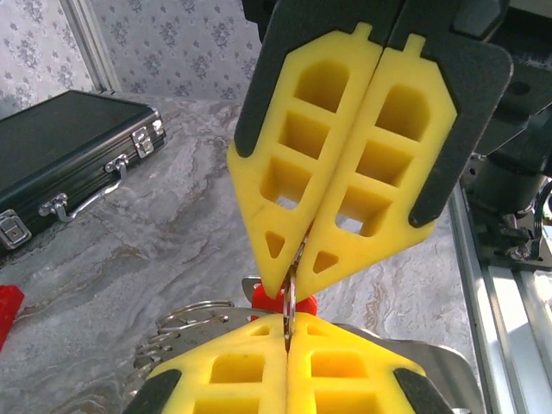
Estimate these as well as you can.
1. Does the part of the black case located at (70, 148) fall inside the left half of the frame?
yes
2. Is the claim 'the black case located at (70, 148) is not on the left side of the photo' correct?
no
